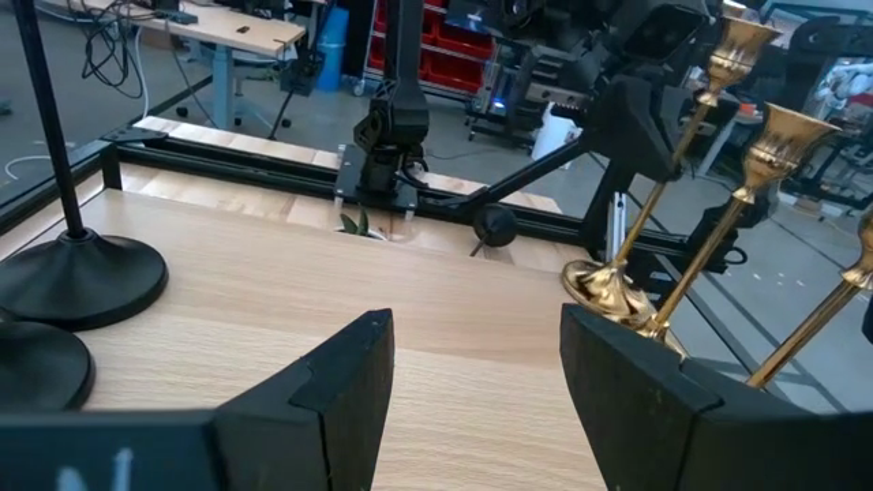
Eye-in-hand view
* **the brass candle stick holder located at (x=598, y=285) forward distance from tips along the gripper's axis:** 20.6 cm
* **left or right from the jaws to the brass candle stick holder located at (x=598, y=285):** Right
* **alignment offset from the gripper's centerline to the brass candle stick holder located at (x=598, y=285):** Right 10.7 cm, down 8.3 cm
